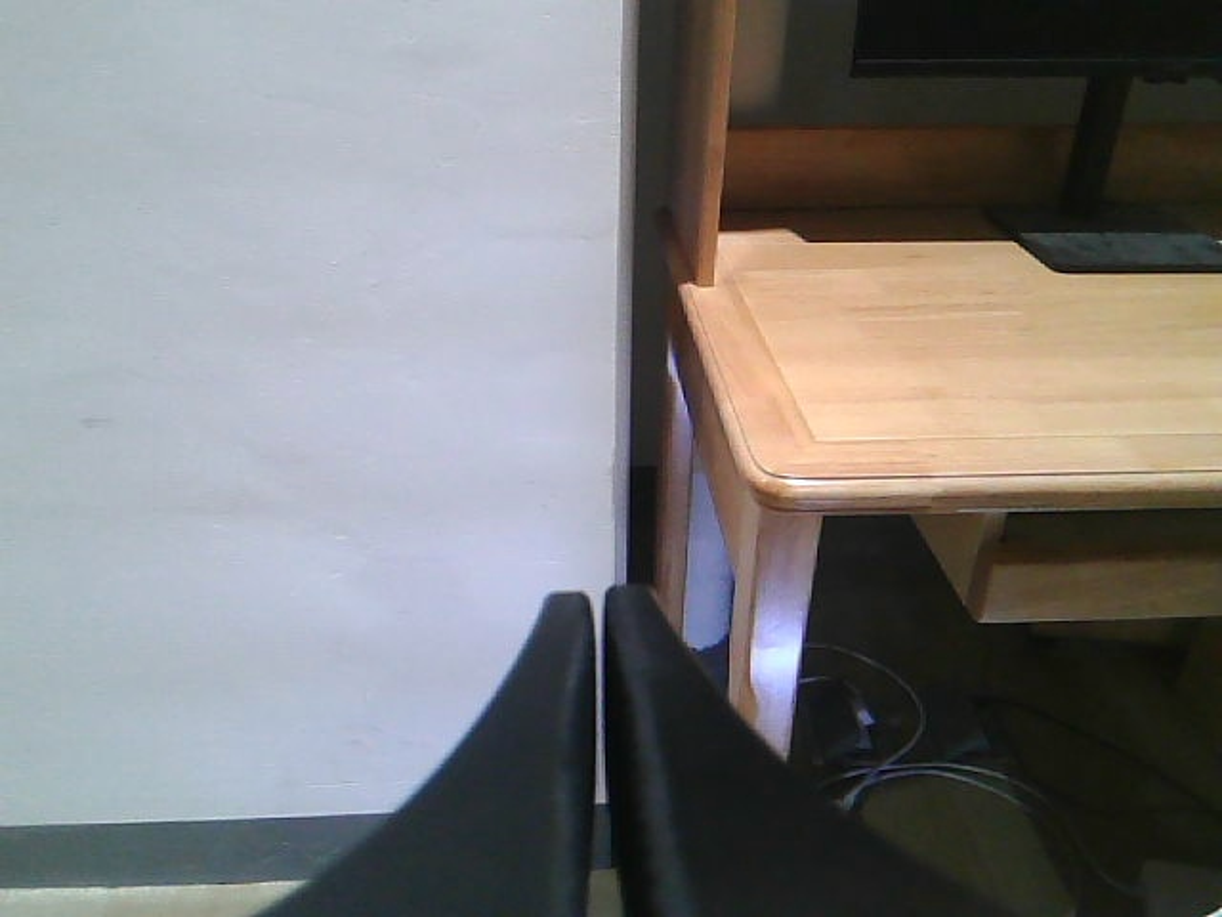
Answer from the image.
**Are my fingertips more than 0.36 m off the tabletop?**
No.

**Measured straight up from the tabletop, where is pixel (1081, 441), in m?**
About 0.031 m.

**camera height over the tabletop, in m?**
About 0.292 m.

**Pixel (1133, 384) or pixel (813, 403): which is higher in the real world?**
Pixel (1133, 384).

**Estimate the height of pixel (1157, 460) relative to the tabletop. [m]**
About 0.026 m.

